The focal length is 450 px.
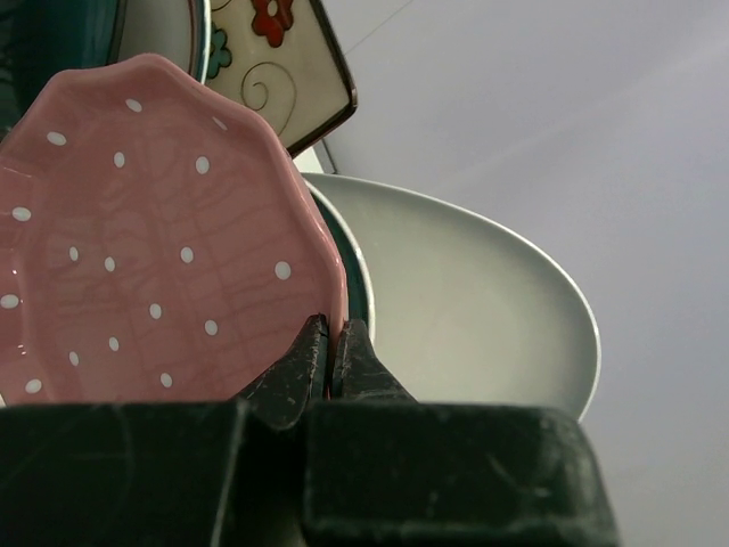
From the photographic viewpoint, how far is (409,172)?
2.163ft

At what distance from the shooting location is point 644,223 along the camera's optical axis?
53.1 centimetres

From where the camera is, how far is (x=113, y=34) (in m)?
0.201

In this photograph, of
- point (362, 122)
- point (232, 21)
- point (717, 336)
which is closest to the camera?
point (232, 21)

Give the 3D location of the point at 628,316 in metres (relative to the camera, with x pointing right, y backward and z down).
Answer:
(0.343, -0.559, 0.048)

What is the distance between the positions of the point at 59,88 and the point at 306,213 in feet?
0.387

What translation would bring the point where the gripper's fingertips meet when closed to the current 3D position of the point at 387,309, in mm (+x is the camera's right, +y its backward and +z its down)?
(30, -191, 7)

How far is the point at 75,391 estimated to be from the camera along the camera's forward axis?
0.206m

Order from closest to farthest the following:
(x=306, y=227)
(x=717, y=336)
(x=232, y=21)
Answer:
1. (x=306, y=227)
2. (x=232, y=21)
3. (x=717, y=336)

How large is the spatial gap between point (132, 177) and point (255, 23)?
0.149m

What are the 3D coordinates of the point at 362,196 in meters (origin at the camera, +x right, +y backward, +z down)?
(0.005, -0.316, -0.057)

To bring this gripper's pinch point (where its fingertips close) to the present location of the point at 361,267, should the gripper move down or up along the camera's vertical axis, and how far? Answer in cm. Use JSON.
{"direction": "up", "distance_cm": 2.3}

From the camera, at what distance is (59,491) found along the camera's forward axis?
3.1 cm

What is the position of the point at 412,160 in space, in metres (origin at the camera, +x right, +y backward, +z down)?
(0.083, -0.652, -0.172)

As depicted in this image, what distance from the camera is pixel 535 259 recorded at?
0.281 metres

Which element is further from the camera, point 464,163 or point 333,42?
point 464,163

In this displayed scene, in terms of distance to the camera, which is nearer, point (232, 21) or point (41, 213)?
point (41, 213)

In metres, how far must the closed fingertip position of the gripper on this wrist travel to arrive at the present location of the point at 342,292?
0.012

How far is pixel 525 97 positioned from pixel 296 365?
0.574 metres

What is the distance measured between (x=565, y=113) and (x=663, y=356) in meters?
0.324

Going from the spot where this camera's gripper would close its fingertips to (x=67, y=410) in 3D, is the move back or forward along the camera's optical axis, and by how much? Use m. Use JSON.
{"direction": "back", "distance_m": 0.115}

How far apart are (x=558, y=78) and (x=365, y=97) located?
0.879 ft

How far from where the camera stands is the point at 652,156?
51.4 cm

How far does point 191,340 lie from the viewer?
0.177 m

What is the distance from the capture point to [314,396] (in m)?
0.085

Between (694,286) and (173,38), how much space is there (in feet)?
1.926

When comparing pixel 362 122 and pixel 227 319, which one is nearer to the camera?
pixel 227 319
